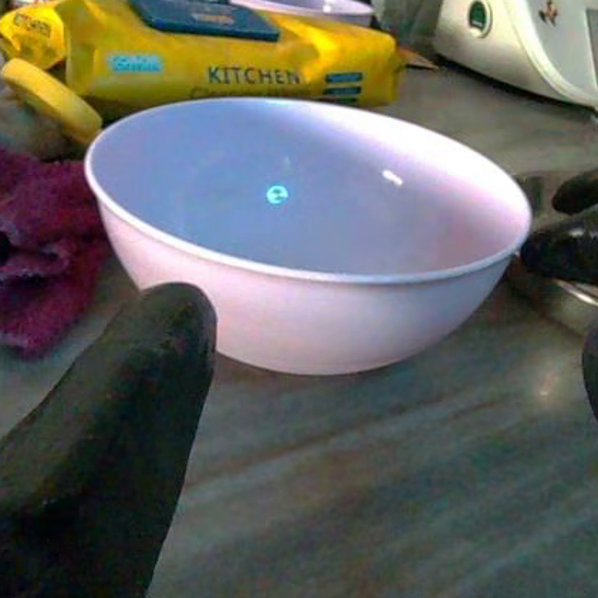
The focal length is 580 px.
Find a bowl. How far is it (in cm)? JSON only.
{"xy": [307, 233], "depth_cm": 23.8}
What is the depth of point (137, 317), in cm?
8.2
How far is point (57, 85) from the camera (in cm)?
22.9
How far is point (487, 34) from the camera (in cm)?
58.4
